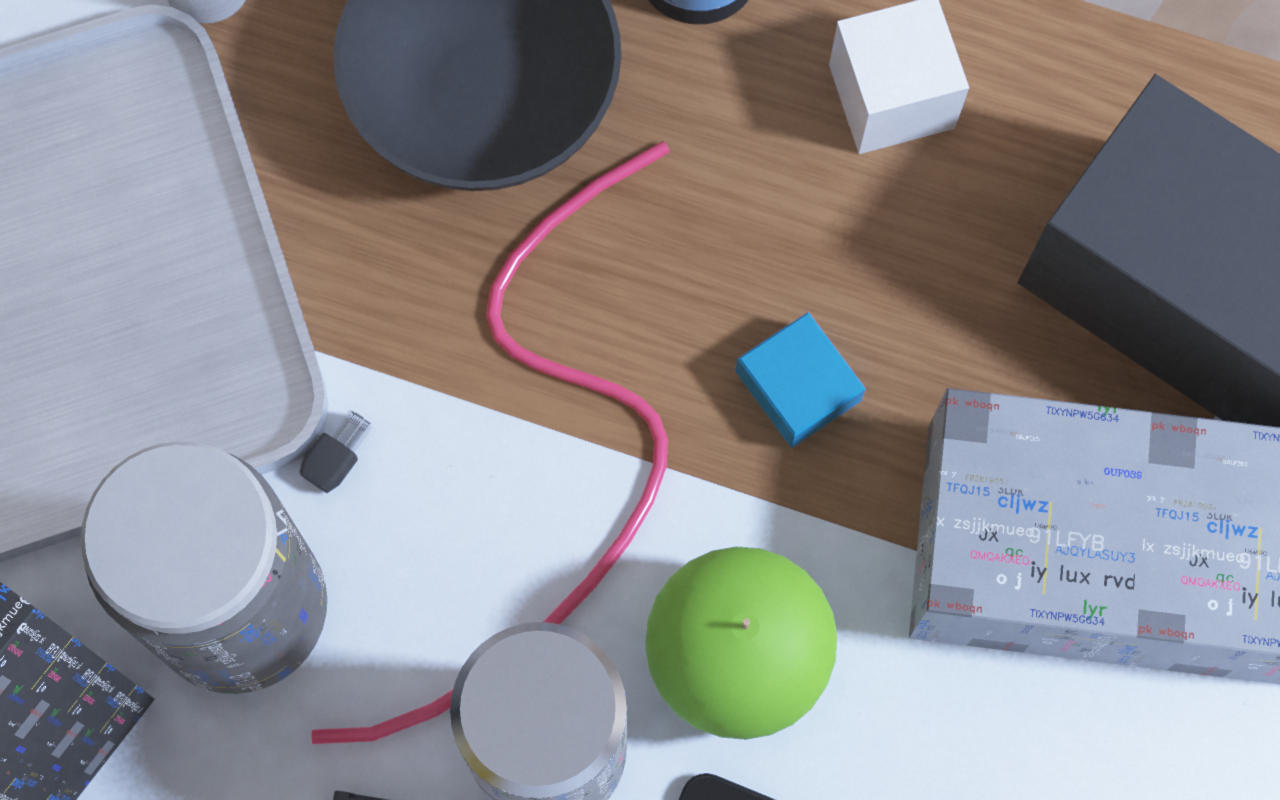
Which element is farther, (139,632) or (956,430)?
(956,430)

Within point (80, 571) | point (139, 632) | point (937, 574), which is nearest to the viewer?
point (139, 632)

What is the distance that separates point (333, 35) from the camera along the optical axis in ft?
3.495

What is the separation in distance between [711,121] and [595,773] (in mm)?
336

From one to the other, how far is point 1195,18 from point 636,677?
3.071 feet

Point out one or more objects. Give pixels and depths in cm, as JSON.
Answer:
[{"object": "can", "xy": [541, 715], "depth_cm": 85.7}, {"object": "jar", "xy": [204, 567], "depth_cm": 84.8}]

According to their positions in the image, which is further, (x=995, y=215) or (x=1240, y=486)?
(x=995, y=215)

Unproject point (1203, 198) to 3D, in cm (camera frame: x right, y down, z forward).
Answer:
(23.5, -8.4, 96.0)

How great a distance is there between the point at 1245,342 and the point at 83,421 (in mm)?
498

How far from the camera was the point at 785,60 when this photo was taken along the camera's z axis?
1063mm

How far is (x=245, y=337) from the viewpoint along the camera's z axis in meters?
1.021

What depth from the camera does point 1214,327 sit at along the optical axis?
94.5cm

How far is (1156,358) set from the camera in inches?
39.53

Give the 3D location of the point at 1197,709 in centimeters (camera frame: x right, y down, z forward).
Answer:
(23.8, 13.2, 98.1)

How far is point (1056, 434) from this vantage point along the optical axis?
94.9 cm

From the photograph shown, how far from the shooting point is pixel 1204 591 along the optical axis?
0.931 metres

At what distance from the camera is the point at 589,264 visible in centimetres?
103.5

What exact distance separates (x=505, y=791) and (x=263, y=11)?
409 millimetres
